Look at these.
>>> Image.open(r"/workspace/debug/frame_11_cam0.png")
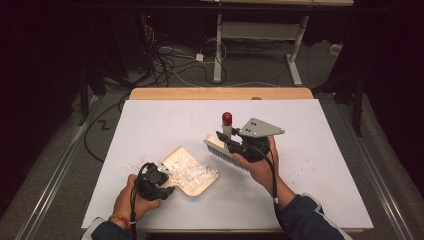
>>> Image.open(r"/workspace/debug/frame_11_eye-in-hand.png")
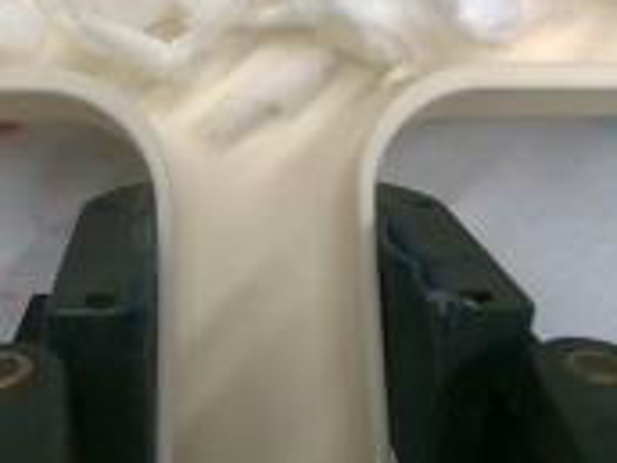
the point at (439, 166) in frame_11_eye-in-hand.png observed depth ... 0.109 m.
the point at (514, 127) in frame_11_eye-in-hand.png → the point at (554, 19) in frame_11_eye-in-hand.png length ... 0.015 m.
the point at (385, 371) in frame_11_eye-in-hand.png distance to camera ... 0.091 m.
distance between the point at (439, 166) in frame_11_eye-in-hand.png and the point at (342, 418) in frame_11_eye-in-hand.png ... 0.036 m.
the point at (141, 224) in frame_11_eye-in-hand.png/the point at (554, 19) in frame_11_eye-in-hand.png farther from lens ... The point at (554, 19) in frame_11_eye-in-hand.png.
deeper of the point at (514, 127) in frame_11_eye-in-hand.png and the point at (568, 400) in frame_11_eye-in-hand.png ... The point at (514, 127) in frame_11_eye-in-hand.png.
